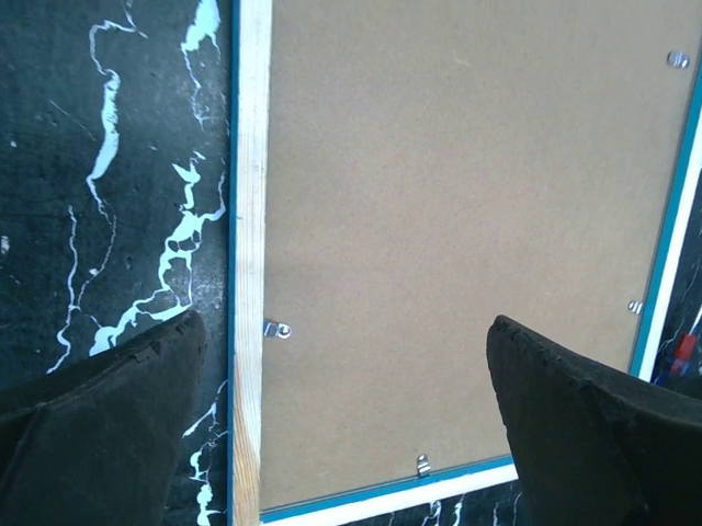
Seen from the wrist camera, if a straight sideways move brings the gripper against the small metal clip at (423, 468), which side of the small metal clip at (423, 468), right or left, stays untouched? right
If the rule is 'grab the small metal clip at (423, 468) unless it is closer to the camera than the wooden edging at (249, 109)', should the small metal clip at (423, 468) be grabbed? yes
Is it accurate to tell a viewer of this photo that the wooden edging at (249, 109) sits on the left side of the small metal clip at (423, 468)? yes
